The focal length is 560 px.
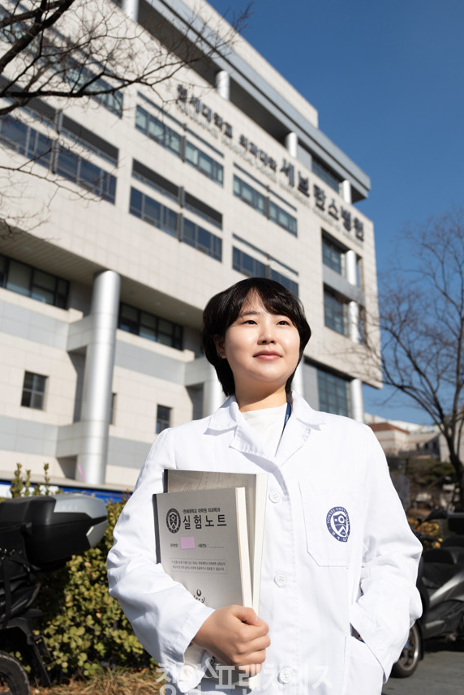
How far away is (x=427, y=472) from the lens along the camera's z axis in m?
39.4

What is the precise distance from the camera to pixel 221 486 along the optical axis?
4.52 feet

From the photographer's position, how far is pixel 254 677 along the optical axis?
129cm

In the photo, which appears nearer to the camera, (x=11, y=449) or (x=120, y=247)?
(x=11, y=449)

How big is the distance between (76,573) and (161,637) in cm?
300

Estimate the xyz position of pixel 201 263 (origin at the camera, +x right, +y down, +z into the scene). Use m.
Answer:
(-1.42, -3.90, 25.95)

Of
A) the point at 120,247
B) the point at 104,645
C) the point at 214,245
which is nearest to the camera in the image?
the point at 104,645

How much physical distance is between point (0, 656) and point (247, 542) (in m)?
2.53

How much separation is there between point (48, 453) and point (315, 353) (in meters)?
16.6

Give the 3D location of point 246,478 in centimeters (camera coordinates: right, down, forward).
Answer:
(3, 32, 135)

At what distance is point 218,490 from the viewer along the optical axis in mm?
1339

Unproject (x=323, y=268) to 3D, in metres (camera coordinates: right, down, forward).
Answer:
(5.86, -5.10, 35.65)

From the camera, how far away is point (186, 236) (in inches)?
1016

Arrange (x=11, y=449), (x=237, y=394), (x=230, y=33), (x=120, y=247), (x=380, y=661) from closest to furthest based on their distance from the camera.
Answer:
(x=380, y=661) < (x=237, y=394) < (x=230, y=33) < (x=11, y=449) < (x=120, y=247)

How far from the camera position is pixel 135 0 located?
85.3 feet

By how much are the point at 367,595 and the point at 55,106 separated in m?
22.3

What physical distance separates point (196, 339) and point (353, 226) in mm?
18450

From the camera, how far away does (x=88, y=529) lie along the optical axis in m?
3.33

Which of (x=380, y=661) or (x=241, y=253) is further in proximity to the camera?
(x=241, y=253)

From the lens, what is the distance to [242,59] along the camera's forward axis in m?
33.4

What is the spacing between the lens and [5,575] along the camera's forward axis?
3071 mm

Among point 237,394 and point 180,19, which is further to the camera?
point 180,19

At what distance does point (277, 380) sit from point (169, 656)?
0.81 meters
